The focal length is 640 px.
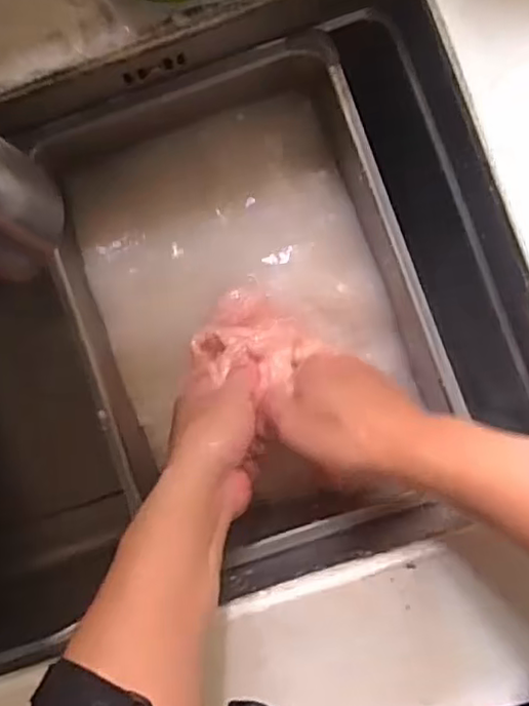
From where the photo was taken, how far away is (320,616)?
0.418 meters

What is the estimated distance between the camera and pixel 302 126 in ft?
1.679

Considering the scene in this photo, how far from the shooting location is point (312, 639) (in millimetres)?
417

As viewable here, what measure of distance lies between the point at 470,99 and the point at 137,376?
0.325m

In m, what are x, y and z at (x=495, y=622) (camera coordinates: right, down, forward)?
(0.140, 0.162, 0.414)

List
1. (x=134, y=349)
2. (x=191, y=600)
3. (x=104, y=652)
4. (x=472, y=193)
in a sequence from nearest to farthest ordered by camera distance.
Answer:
(x=104, y=652)
(x=191, y=600)
(x=472, y=193)
(x=134, y=349)

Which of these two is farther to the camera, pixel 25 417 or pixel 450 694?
pixel 25 417

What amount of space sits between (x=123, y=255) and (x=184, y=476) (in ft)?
0.708

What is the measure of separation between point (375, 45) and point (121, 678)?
19.11 inches

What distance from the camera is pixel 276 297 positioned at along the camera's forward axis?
1.735 feet

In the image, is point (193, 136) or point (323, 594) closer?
point (323, 594)

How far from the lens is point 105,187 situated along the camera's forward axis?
1.665 feet

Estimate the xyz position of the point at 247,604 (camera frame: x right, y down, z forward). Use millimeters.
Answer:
(-12, 157, 418)

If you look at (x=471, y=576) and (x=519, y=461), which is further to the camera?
(x=471, y=576)

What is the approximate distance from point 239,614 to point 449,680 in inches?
5.25

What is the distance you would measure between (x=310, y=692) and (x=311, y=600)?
53 mm

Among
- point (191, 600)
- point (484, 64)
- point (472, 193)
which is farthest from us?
point (472, 193)

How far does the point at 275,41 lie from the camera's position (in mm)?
464

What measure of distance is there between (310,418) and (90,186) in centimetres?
27.0

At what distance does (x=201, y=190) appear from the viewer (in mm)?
517

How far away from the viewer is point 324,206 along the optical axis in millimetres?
527

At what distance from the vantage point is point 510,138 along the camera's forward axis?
40.2 cm

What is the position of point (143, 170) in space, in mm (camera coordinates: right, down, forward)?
(-100, -149, 506)
